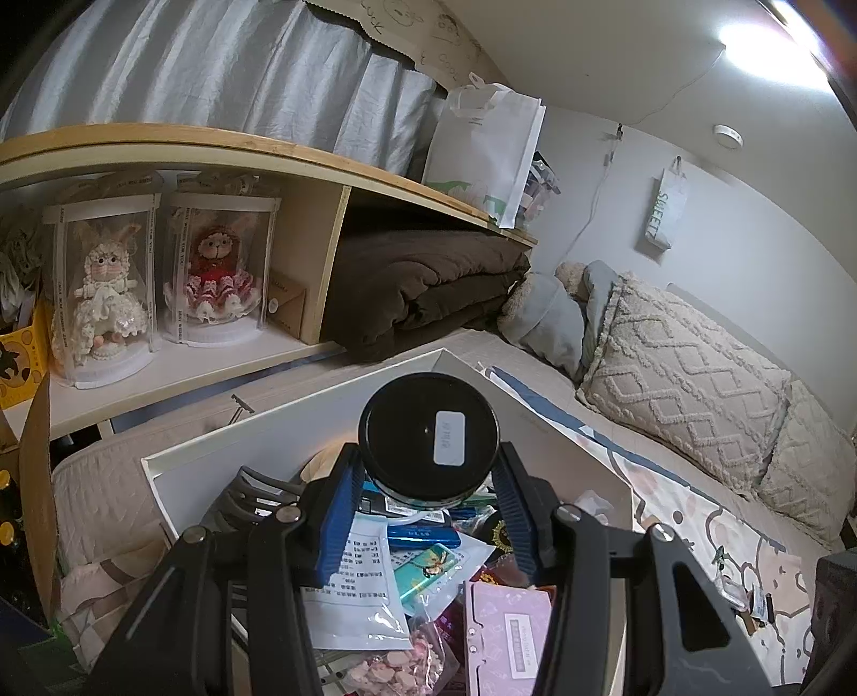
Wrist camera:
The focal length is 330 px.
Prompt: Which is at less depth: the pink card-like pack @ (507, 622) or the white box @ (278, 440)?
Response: pink card-like pack

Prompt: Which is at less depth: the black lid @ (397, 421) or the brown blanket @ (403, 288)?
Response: black lid

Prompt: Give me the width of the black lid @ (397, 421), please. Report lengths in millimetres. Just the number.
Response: 47

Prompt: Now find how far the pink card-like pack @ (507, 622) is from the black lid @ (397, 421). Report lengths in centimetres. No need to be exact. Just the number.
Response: 15

